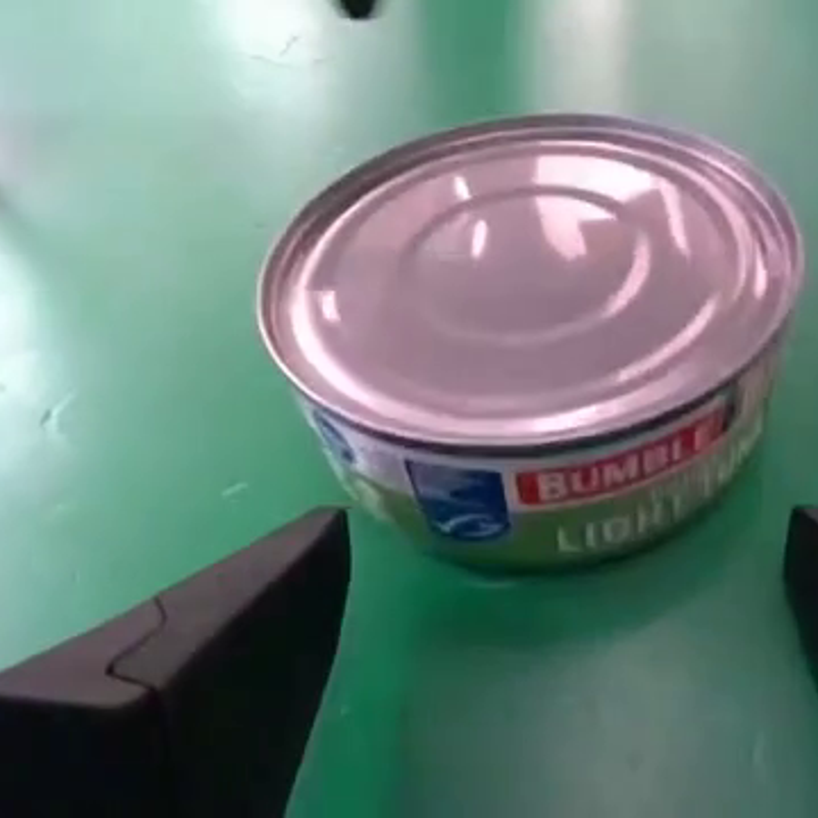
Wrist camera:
Could a parallel gripper set to 40mm close around the silver-lidded can at (532, 282)? Return a boolean.
Answer: false
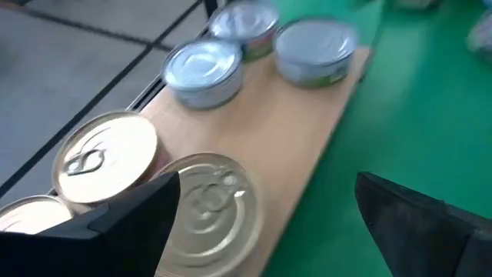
Could a parallel gripper set to 50mm close around the silver-lidded tin at (202, 70)? Return a boolean.
Answer: false
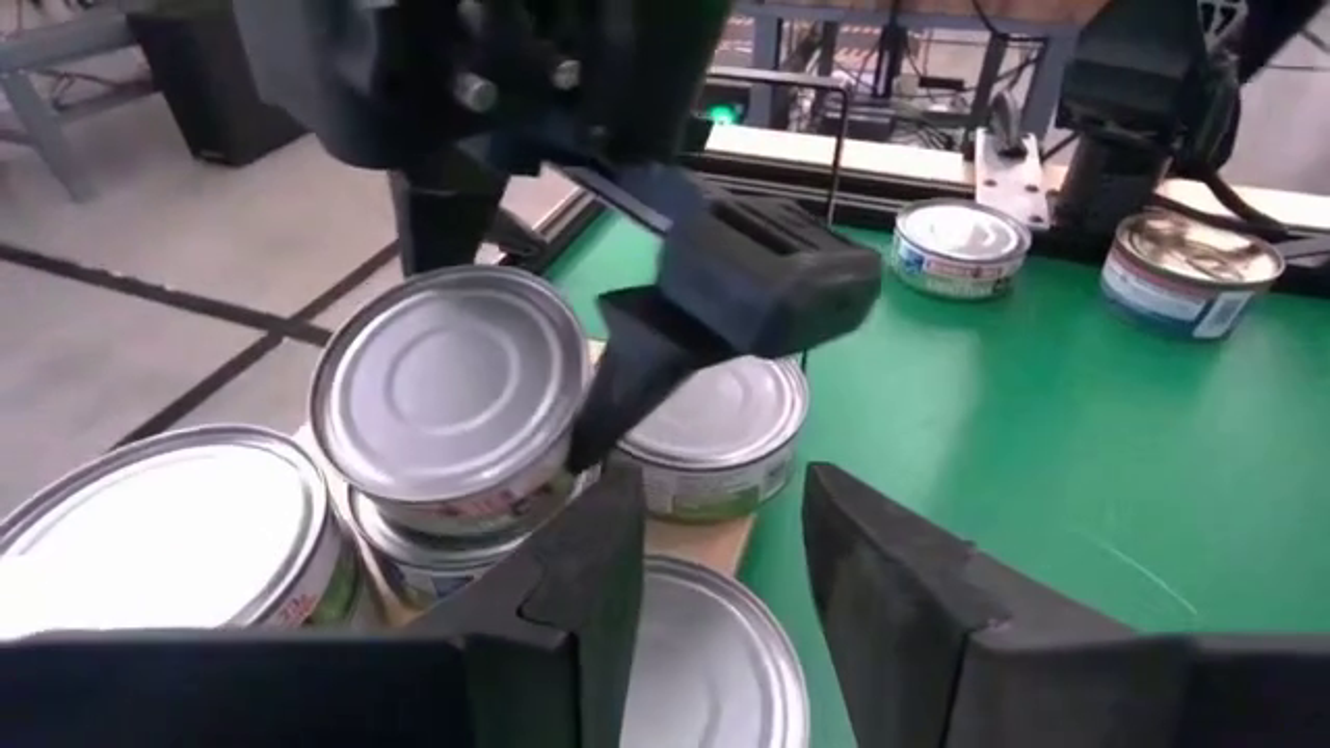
Could a parallel gripper set to 200mm close around the lid at (454, 370)? Return a boolean.
Answer: true
